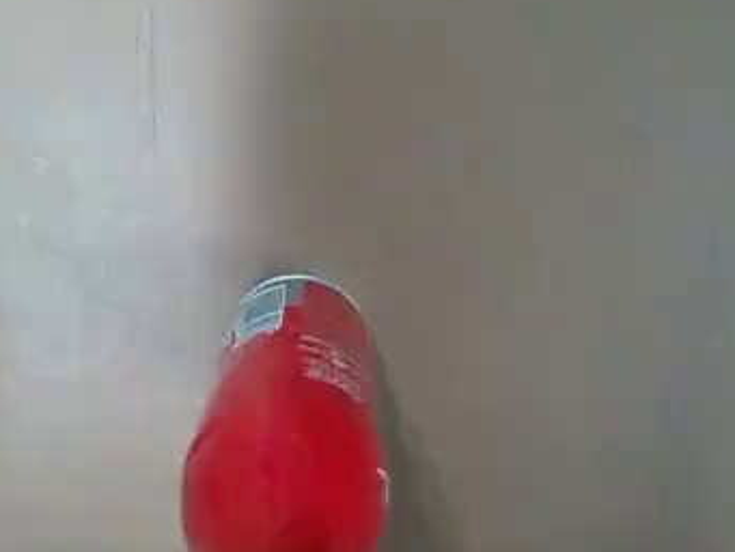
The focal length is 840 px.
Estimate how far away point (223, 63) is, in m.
0.27
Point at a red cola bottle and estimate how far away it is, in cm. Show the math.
Location: (287, 488)
Edge pixels: (186, 534), (380, 534)
Span in pixels = 380 - 186 = 194 px
Actual span: about 4.5 cm
Distance from the camera = focal length * actual span / span in pixels = 840 * 4.5 / 194 = 19.5 cm
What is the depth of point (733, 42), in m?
0.26
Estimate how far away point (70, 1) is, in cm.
26.4
